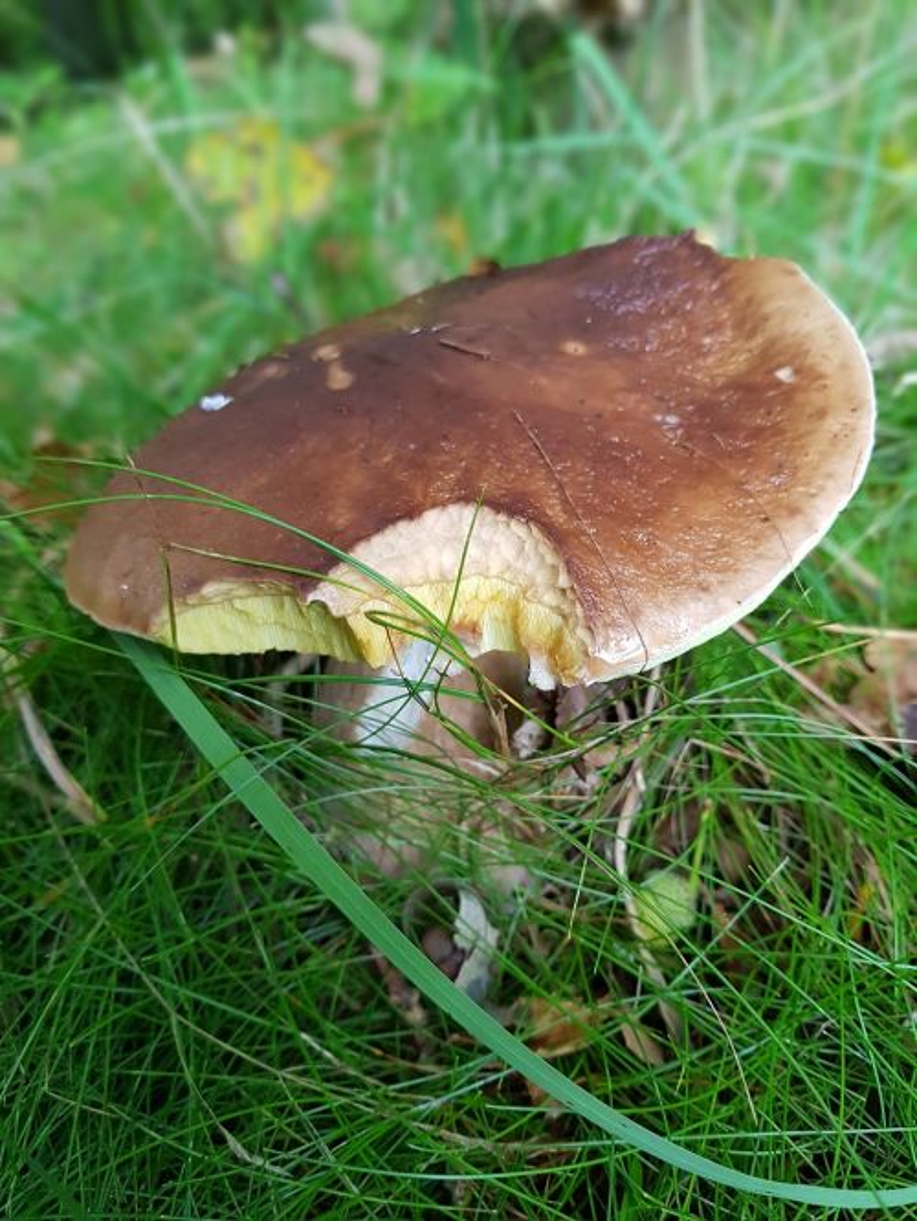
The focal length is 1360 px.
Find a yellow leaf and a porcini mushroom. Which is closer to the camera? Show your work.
Yellow leaf: at (257, 182), depth ≈ 53.0 cm
Porcini mushroom: at (501, 472), depth ≈ 25.3 cm
Comparison: 25.3 < 53.0
Closer: porcini mushroom
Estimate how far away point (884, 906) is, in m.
0.277
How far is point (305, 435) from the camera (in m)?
0.264
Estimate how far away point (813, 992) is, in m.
0.267
